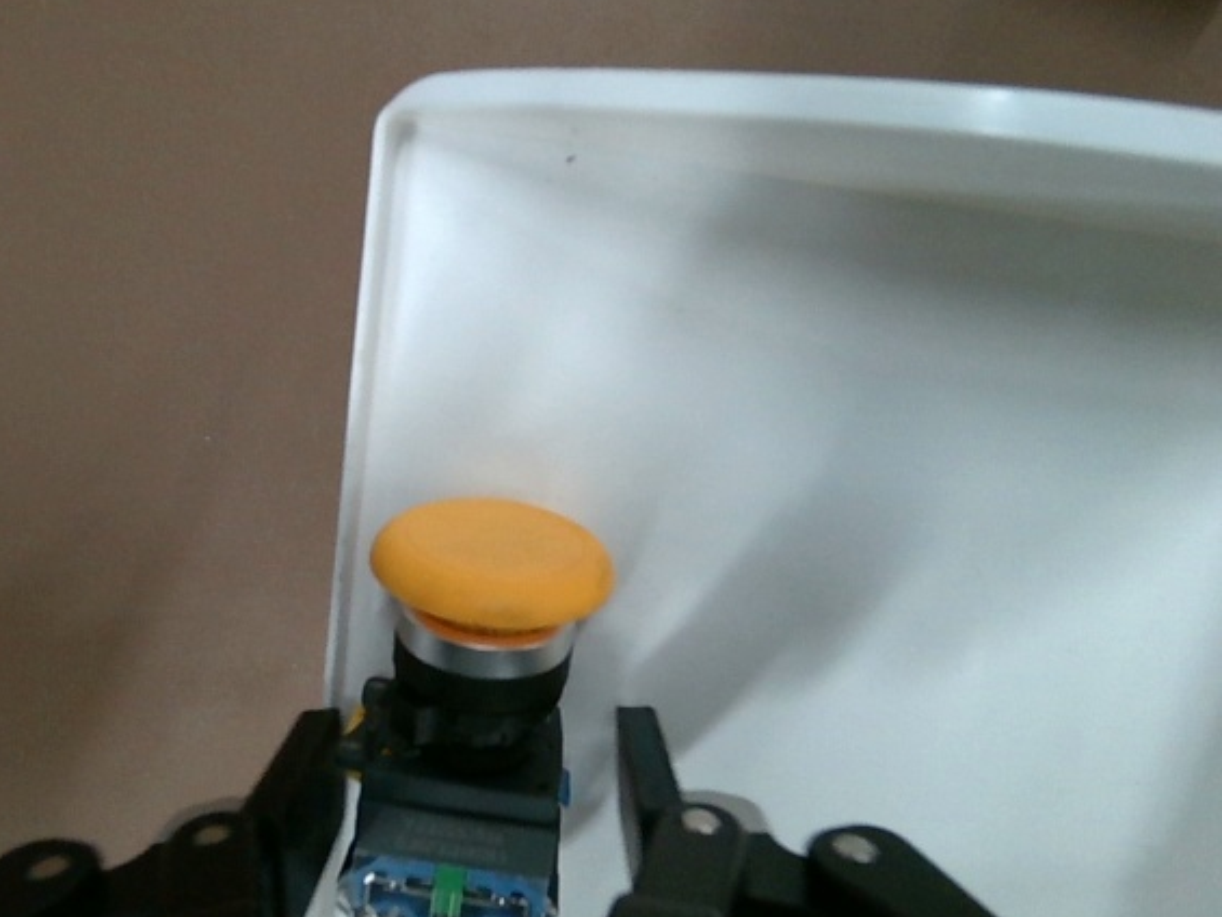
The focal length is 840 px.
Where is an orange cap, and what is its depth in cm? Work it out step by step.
Position in the image: (479, 563)
Opposite edges: (373, 565), (611, 565)
Apparent size = 611 - 373 = 238 px
Physical size ~ 3.7 cm
Depth = focal length * physical size / apparent size = 840 * 3.7 / 238 = 13.1 cm
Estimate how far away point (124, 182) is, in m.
0.349
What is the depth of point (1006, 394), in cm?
14.2
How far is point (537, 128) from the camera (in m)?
0.115
